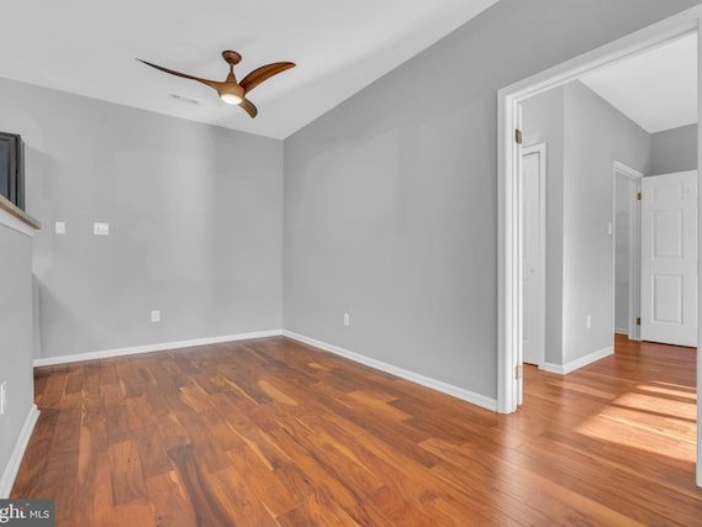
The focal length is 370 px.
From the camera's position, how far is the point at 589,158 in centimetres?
345

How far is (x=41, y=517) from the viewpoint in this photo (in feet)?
4.41

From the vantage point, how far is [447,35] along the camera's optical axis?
8.59ft

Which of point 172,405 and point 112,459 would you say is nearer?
point 112,459

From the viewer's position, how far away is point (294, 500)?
1.47 metres

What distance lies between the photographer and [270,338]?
4603mm

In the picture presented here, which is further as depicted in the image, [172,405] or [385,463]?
[172,405]

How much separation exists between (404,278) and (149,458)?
2.06m

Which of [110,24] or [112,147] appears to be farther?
[112,147]

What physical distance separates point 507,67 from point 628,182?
364 cm

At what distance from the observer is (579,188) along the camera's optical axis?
3.32 m

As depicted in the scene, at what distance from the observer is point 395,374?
3084 millimetres

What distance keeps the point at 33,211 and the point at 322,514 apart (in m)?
3.71

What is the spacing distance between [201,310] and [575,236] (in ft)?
13.2

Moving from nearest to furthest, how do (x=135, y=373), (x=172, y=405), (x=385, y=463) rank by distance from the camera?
(x=385, y=463) → (x=172, y=405) → (x=135, y=373)

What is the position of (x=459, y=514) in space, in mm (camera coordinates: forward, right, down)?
(1362, 411, 944)

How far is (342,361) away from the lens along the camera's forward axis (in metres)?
3.55

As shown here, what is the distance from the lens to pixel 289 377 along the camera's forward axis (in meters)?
3.06

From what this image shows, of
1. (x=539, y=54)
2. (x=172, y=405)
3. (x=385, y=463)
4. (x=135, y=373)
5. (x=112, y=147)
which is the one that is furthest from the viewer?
(x=112, y=147)

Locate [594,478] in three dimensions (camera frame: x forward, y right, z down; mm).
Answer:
(1565, 1069, 943)

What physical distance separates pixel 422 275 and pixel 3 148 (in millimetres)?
3664

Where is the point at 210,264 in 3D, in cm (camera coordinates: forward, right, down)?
(437, -165, 1)

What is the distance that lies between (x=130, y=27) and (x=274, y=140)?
7.64 ft
